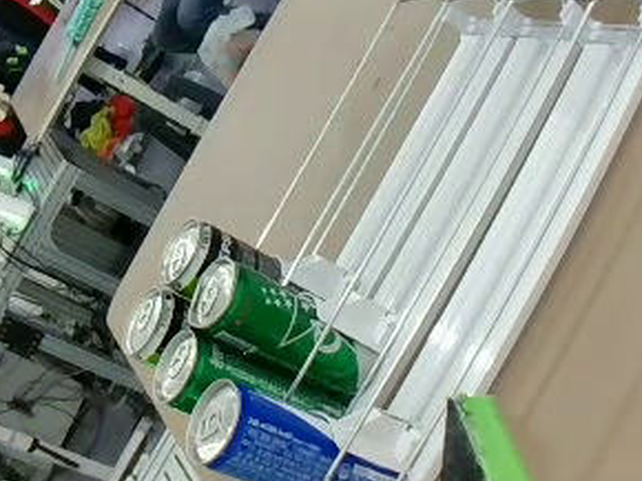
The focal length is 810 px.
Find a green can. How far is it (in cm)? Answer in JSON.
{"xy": [242, 306], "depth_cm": 50.1}
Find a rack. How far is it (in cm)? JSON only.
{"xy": [435, 273], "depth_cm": 56.1}
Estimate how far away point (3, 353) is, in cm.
307.8
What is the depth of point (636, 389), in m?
0.387
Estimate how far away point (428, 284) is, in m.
0.562
